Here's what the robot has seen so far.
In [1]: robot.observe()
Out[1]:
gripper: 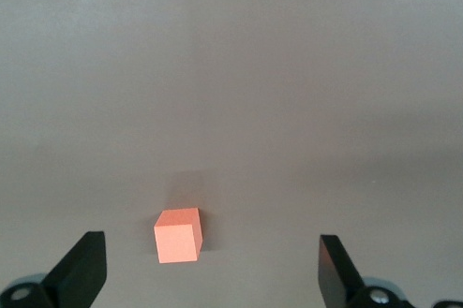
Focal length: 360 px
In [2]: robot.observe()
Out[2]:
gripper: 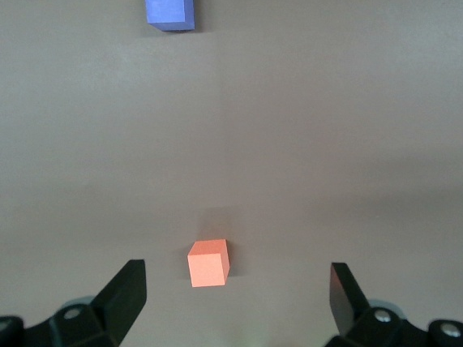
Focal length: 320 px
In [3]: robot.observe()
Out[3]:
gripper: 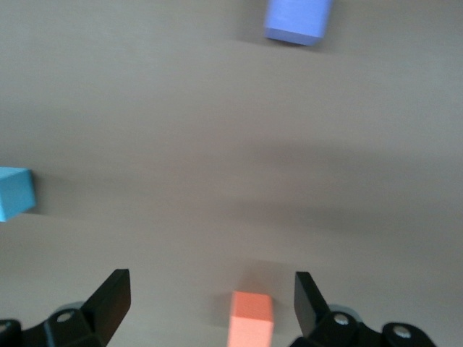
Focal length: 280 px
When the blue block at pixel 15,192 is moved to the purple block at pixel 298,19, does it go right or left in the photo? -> right
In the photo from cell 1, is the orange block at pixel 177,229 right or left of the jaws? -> left
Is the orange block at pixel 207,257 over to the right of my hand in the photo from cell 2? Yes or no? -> no
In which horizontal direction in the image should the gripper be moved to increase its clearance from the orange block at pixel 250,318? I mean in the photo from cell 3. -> left
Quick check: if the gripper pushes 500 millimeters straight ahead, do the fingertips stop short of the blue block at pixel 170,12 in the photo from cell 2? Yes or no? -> no
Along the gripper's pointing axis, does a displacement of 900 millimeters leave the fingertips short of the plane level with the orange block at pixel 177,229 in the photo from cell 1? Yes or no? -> no
